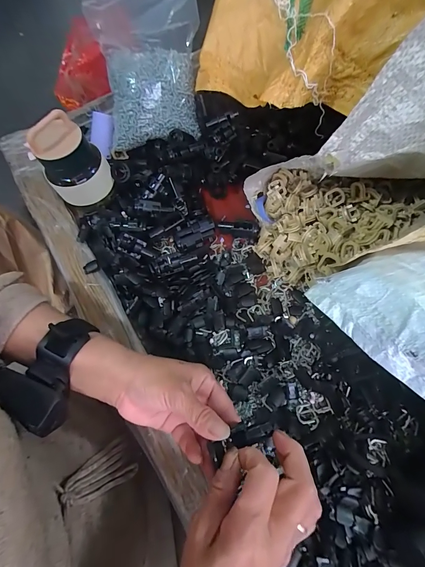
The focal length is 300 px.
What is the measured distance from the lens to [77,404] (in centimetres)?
36.9

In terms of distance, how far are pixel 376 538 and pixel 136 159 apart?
0.515m

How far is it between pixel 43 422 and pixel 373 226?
37.5 centimetres

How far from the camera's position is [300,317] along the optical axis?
35.6 centimetres

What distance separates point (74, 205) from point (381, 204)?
0.412 metres

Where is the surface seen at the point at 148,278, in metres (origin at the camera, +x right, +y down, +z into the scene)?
(-0.081, -0.008, 0.383)

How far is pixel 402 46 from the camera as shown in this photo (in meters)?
0.202

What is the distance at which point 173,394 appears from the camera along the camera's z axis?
253 mm

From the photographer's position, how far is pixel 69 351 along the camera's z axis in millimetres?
279

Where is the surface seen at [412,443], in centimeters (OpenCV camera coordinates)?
(19.8, 15.7, 30.1)

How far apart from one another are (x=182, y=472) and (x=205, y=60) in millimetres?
489

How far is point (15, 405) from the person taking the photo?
269mm

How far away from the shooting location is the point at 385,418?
12.06 inches

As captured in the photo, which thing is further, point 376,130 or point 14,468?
point 376,130

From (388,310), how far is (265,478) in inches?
6.50

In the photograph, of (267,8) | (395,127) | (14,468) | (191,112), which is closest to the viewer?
(14,468)

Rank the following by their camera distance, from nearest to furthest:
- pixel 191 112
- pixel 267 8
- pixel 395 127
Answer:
pixel 395 127 → pixel 267 8 → pixel 191 112

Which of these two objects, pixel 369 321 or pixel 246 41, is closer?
pixel 369 321

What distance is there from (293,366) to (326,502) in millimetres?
122

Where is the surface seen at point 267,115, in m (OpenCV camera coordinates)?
(0.085, -0.257, 0.434)

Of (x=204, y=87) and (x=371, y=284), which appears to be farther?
(x=204, y=87)

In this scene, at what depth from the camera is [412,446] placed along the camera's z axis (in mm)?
300

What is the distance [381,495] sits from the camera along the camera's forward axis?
0.939ft
